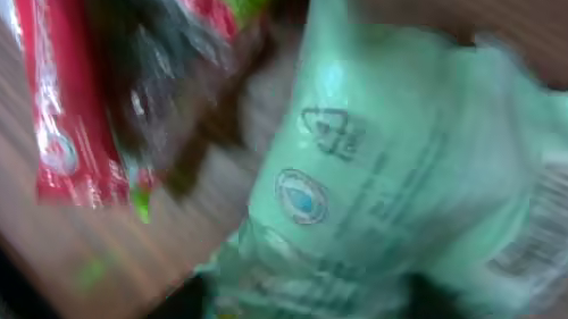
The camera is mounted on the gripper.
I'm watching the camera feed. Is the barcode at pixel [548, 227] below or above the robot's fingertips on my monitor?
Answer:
above
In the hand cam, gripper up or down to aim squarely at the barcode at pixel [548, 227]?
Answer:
up
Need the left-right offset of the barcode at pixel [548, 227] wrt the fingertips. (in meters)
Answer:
right by 0.051
